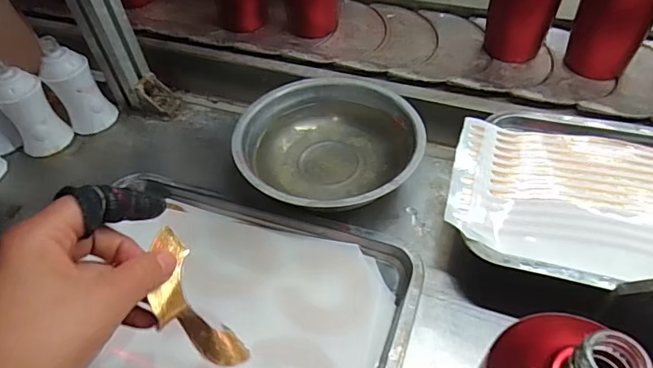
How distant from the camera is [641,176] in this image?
0.449 meters

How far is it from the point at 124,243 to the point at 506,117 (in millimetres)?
398

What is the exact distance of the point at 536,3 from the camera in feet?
1.864

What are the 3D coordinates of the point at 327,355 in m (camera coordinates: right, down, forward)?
(0.001, 0.145, 0.391)

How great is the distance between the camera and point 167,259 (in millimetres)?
273

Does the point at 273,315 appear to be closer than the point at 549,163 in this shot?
Yes

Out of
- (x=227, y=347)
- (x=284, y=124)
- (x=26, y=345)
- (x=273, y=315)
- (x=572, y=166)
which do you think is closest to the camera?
(x=26, y=345)

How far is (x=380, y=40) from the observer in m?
0.677

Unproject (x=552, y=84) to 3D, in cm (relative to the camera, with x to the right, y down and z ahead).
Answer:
(28.4, -12.5, 58.2)

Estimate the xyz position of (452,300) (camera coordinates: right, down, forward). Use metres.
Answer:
(0.114, 0.106, 0.421)

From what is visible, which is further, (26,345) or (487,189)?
(487,189)

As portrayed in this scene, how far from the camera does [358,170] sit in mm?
525

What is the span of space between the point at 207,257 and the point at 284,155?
0.497 ft

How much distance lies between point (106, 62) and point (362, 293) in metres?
0.428

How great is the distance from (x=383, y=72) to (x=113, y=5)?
338 mm

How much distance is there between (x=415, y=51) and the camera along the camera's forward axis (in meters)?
0.653

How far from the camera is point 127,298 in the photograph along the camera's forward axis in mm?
234

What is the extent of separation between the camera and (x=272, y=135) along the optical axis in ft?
1.804

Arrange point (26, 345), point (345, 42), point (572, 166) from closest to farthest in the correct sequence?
point (26, 345) < point (572, 166) < point (345, 42)

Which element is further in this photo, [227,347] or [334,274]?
[334,274]

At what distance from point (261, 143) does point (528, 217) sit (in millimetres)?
297

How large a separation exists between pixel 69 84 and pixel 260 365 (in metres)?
0.412

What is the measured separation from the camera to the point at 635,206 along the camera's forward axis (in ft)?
1.407
